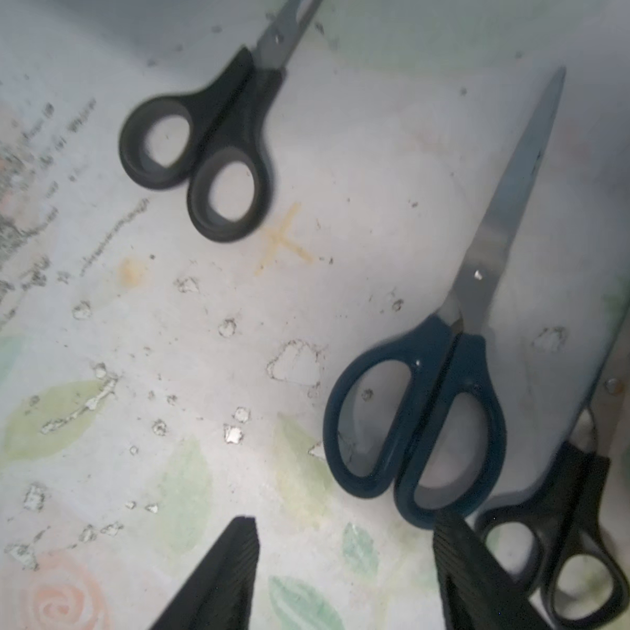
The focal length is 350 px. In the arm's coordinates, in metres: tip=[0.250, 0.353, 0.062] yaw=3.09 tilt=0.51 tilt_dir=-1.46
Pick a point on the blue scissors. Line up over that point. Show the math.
Blue scissors: at (441, 350)
Going straight down, the gripper lands at: (347, 467)
Offset right in the image ≈ 0.036 m
Offset up in the image ≈ 0.043 m
Image right, in the arm's axes = (cos(yaw), sin(yaw)) = (cos(3.09), sin(3.09)) = (-0.999, 0.052)
Image up, in the arm's axes = (-sin(yaw), cos(yaw)) = (-0.052, -0.999)
Move = offset right · image right + offset up · image up = 0.036 · (-0.999, 0.052) + 0.043 · (-0.052, -0.999) = (-0.038, -0.041) m
Target = tip + move = (0.250, 0.353) + (-0.038, -0.041) = (0.212, 0.312) m
Length of the move = √((-0.038)² + (-0.041)²) = 0.056 m
Already lined up (within 0.02 m)? 0.056 ≥ 0.02, so no
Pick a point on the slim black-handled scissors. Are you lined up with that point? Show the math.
Slim black-handled scissors: at (224, 110)
Going straight down, the gripper lands at: (347, 467)
Offset right in the image ≈ -0.050 m
Offset up in the image ≈ 0.132 m
Image right, in the arm's axes = (cos(yaw), sin(yaw)) = (cos(3.09), sin(3.09)) = (-0.999, 0.052)
Image up, in the arm's axes = (-sin(yaw), cos(yaw)) = (-0.052, -0.999)
Move = offset right · image right + offset up · image up = -0.050 · (-0.999, 0.052) + 0.132 · (-0.052, -0.999) = (0.043, -0.134) m
Target = tip + move = (0.250, 0.353) + (0.043, -0.134) = (0.293, 0.219) m
Length of the move = √(0.043² + (-0.134)²) = 0.141 m
Lined up (within 0.02 m)? 0.141 ≥ 0.02, so no
